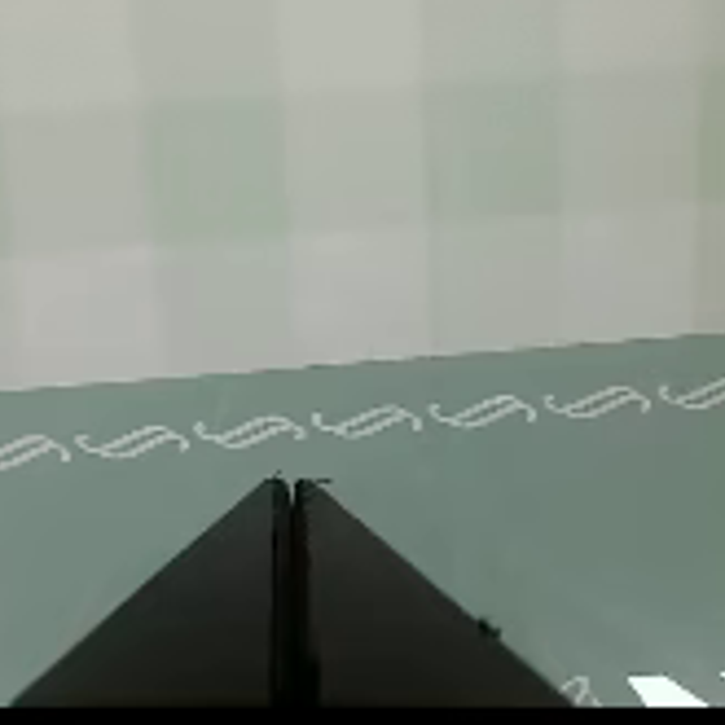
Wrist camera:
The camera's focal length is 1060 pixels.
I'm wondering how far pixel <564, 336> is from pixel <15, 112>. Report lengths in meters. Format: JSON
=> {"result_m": 0.169}
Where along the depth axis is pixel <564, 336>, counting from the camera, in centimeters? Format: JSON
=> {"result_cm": 31.7}
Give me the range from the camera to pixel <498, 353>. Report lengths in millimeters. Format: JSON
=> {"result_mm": 316}
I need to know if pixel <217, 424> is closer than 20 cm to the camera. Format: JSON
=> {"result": false}
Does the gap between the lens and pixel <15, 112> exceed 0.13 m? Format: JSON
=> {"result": true}
